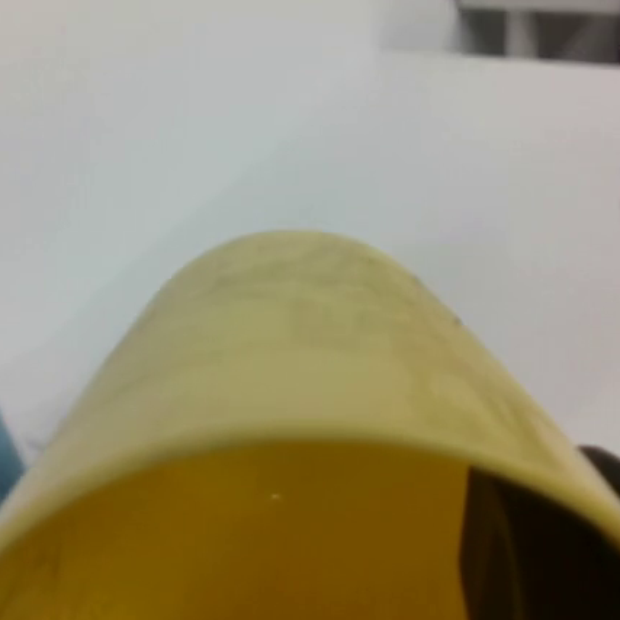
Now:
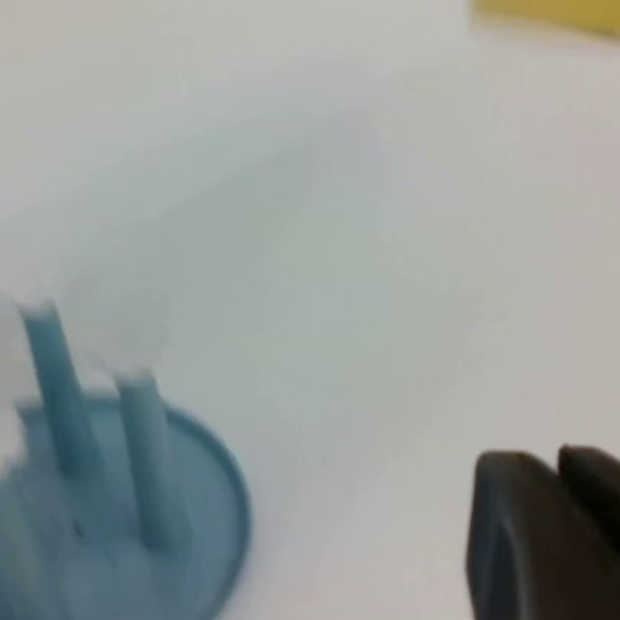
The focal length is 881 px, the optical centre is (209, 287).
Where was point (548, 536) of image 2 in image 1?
on the gripper
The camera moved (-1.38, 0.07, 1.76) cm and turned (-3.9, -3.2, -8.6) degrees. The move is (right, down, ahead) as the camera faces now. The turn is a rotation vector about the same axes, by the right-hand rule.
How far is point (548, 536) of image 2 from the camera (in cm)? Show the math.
Same point in image 1: it moves with the camera, so can't triangulate
Depth ≈ 8.9 cm
